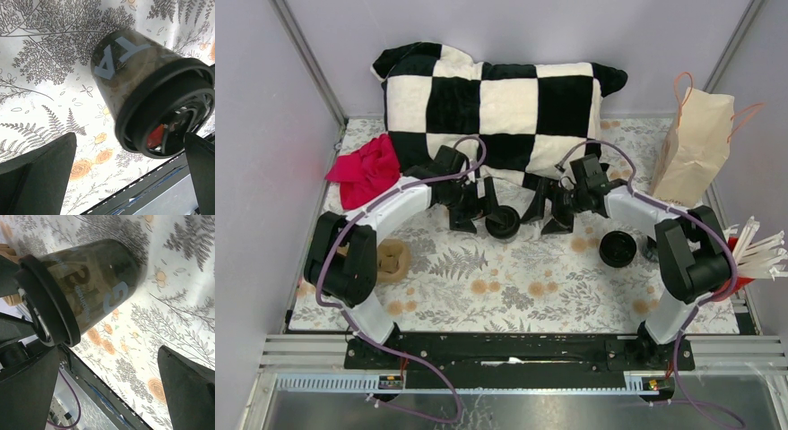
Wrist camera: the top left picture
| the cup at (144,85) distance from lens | 115 mm. |
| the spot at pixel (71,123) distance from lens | 230 mm. |
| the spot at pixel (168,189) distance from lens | 488 mm. |
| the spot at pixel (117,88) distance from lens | 137 mm. |
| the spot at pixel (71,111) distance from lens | 221 mm. |
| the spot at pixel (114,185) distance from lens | 349 mm. |
